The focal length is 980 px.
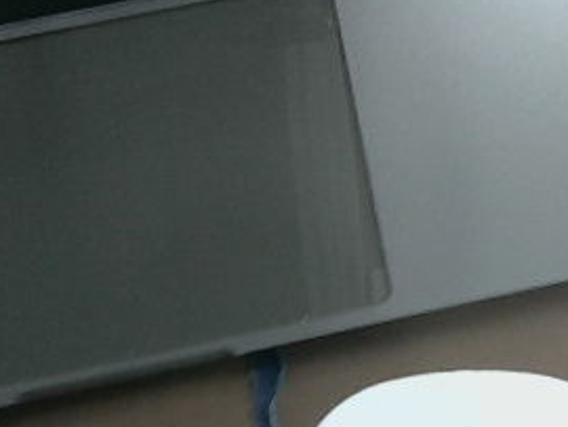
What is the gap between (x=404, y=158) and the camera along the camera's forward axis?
0.251 meters

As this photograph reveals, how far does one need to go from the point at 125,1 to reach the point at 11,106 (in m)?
0.040

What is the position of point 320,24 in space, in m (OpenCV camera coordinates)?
(0.010, -0.050, 0.259)

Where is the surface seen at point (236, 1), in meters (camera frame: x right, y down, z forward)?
(-0.012, -0.056, 0.262)

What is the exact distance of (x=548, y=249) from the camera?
0.244 meters

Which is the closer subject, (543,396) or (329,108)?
(543,396)

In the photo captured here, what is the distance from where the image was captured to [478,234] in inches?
9.70

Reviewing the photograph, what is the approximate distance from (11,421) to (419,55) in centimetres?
13.9

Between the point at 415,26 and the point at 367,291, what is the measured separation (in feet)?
0.234

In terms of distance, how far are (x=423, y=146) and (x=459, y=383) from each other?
0.124 metres

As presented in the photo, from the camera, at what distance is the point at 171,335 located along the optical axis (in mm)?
248

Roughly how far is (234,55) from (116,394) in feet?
0.301

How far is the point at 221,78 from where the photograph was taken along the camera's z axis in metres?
0.259

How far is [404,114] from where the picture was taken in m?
0.253

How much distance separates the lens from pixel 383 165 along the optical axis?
252 millimetres

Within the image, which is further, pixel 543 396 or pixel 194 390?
pixel 194 390

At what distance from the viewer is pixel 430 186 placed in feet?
0.819

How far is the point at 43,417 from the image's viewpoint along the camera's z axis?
25.2 centimetres

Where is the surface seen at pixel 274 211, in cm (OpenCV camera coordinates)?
(-0.2, -0.1, 25.2)

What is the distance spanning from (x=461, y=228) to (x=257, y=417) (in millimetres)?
71

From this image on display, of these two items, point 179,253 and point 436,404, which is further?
point 179,253
